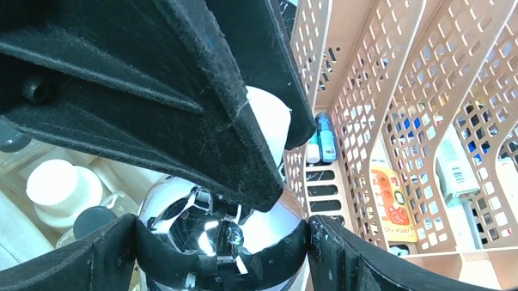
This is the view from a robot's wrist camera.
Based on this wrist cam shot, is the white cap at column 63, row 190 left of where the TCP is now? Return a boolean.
true

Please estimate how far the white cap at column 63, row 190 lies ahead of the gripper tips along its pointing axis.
116 mm

